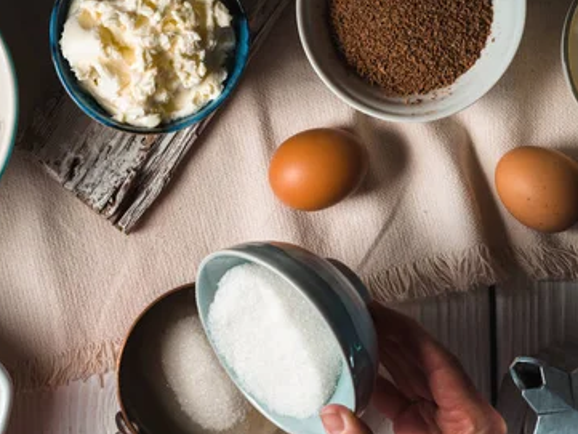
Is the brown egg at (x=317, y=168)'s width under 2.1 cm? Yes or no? No.
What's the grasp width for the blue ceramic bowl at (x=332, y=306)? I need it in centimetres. 9.8
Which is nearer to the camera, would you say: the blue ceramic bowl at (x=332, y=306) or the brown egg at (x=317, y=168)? blue ceramic bowl
